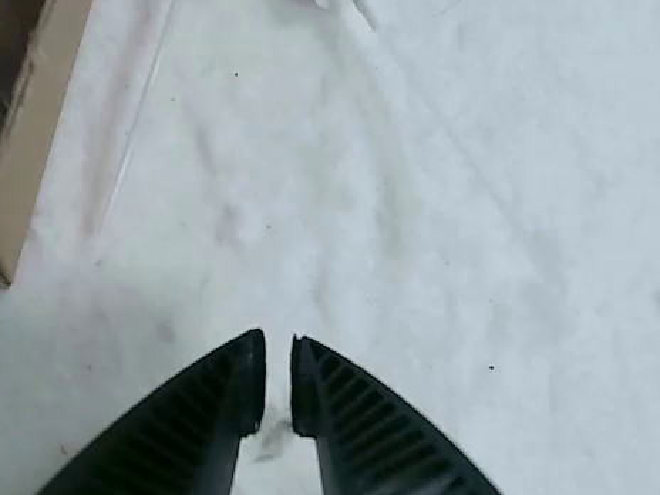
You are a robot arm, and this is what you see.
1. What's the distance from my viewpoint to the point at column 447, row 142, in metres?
0.238 m.
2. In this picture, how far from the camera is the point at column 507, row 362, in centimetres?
21.8 cm.
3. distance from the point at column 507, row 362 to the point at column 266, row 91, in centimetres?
12.4 cm.
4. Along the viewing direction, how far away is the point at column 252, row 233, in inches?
8.1 in.
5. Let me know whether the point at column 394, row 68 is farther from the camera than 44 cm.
No.
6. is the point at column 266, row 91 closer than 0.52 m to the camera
Yes.
